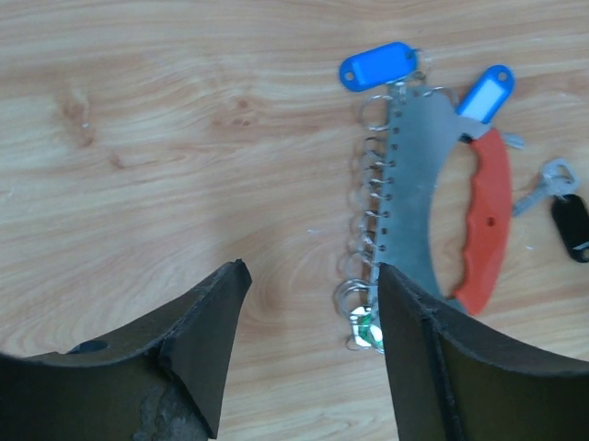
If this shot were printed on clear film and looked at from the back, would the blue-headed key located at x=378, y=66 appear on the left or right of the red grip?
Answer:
right
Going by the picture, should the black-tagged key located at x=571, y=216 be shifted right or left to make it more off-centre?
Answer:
right
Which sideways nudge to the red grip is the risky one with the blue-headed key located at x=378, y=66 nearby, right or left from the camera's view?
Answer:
left
